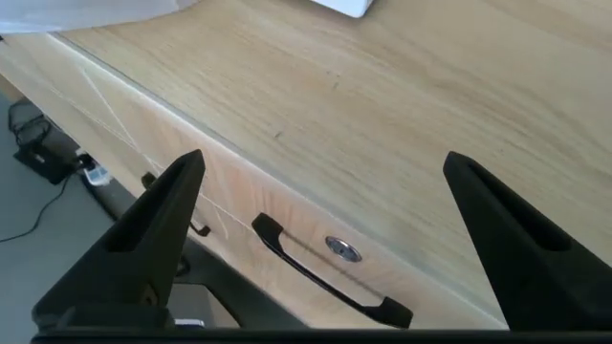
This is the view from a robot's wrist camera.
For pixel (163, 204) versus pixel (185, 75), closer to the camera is pixel (163, 204).
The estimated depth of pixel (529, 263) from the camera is 3.1 inches.
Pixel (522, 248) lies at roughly 3.1 inches from the camera.
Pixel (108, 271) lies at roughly 2.7 inches from the camera.
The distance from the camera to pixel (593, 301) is 2.5 inches.
